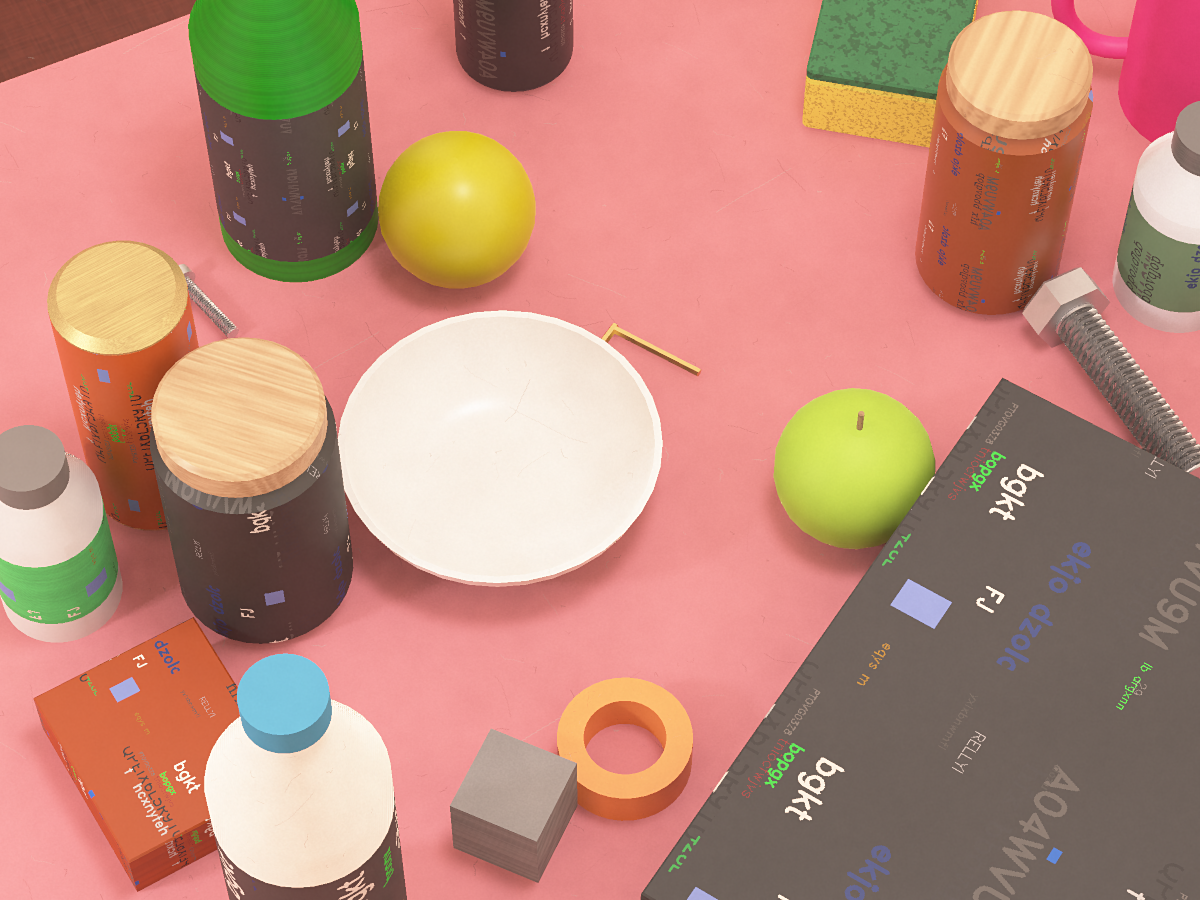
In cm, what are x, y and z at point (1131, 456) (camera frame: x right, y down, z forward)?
(21.0, 0.3, 123.6)

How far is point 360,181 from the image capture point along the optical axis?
1317 millimetres

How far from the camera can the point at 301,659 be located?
3.356 ft

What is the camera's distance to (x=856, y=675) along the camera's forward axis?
1183mm

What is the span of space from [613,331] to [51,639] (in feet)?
0.89

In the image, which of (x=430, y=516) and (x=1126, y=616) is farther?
(x=430, y=516)

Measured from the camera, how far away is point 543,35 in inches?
54.09

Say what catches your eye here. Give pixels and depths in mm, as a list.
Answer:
- bolt [1110,365]: 1297 mm
- box [146,746]: 1195 mm

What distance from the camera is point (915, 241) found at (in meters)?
1.36

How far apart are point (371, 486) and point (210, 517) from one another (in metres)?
0.12

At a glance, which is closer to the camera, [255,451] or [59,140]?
[255,451]

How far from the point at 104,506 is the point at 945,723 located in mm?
356

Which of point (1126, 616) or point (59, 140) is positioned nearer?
point (1126, 616)

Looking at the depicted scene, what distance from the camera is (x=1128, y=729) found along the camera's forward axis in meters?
1.17

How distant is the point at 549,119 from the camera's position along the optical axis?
1.40 metres

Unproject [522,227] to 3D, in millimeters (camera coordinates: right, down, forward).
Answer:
(-32, -93, 1312)

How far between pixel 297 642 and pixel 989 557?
0.28 m

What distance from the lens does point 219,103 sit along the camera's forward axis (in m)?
1.26
